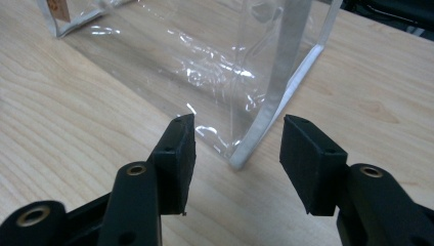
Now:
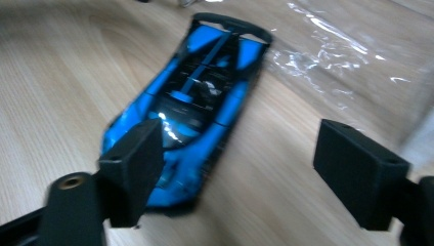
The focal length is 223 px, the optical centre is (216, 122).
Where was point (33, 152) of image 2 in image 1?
out of view
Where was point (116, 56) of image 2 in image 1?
out of view
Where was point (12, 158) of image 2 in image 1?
out of view
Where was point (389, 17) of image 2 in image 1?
[145, 31]
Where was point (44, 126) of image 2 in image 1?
out of view
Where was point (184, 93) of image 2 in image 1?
out of view
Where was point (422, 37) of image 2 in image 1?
[166, 46]
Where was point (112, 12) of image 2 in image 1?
out of view
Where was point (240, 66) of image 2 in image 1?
out of view
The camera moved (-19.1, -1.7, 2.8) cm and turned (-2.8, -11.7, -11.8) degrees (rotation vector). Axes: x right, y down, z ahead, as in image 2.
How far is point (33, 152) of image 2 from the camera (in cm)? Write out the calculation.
Match in image 1: out of view, so can't triangulate
Estimated depth ≈ 14.8 cm
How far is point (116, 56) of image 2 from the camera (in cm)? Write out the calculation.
Match in image 1: out of view, so can't triangulate
Estimated depth ≈ 19.7 cm
